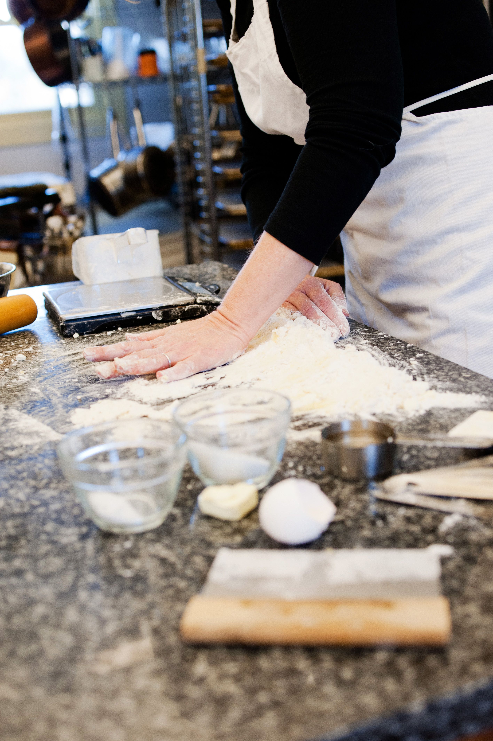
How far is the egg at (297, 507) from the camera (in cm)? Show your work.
Opposite edges: (258, 511), (335, 511)
Actual span ≈ 5.8 cm
Apparent span = 335 - 258 = 77 px
Focal length ≈ 610 px
Distance from the camera = focal length × actual span / apparent span = 610 × 5.8 / 77 = 45.9 cm
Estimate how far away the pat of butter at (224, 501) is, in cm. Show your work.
Opposite edges: (198, 506), (258, 498)
Actual span ≈ 5.0 cm
Apparent span = √((258 - 198)² + (506 - 498)²) = 61 px
Distance from the camera = focal length × actual span / apparent span = 610 × 5.0 / 61 = 50.0 cm
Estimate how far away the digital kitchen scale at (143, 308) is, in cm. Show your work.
Opposite edges: (47, 310), (211, 291)
Actual span ≈ 30.1 cm
Apparent span = √((211 - 47)² + (310 - 291)²) = 165 px
Distance from the camera = focal length × actual span / apparent span = 610 × 30.1 / 165 = 111.3 cm
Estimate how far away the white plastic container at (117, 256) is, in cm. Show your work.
Opposite edges: (71, 260), (160, 249)
Actual span ≈ 18.3 cm
Apparent span = √((160 - 71)² + (260 - 249)²) = 90 px
Distance from the camera = focal length × actual span / apparent span = 610 × 18.3 / 90 = 124.0 cm
